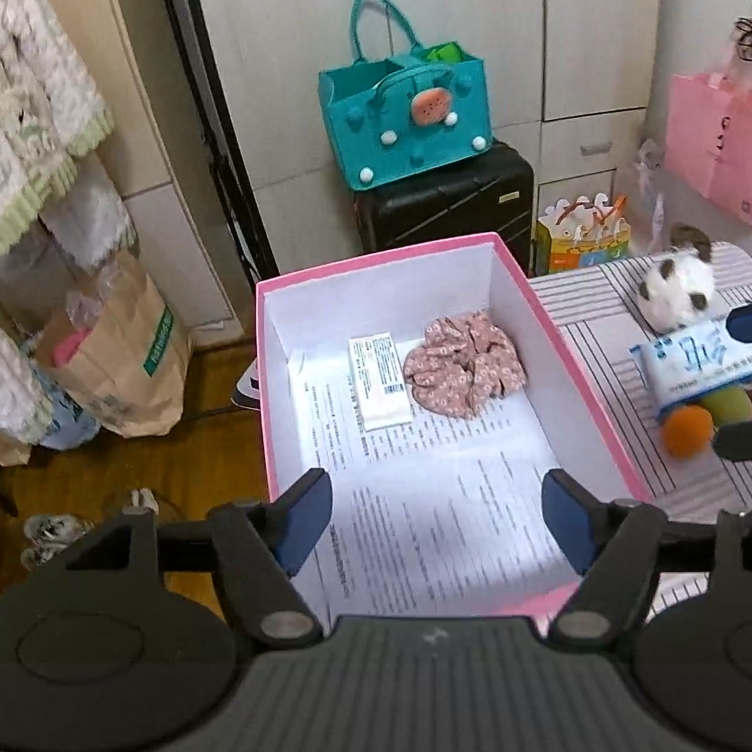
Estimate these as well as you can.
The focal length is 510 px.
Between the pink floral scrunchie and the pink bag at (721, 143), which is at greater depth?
The pink bag.
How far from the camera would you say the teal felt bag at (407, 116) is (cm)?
Approx. 82 cm.
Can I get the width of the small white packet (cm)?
Approx. 4 cm.
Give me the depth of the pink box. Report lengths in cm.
Approx. 31 cm.
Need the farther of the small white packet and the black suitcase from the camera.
The black suitcase.
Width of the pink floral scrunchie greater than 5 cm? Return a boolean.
True
